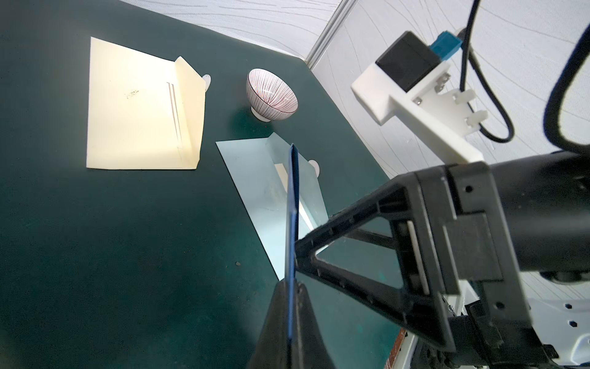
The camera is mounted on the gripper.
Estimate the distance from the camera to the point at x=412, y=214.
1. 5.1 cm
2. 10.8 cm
2
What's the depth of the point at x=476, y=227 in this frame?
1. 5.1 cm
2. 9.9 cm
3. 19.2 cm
2
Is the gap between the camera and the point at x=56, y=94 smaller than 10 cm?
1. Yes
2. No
2
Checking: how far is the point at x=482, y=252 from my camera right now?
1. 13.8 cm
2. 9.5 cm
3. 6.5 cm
2
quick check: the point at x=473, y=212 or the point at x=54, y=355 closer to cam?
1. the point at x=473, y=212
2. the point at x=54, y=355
1
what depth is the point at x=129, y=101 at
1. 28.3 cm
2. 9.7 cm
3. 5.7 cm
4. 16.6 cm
1
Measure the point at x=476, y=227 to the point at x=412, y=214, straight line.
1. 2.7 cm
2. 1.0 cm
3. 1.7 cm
1
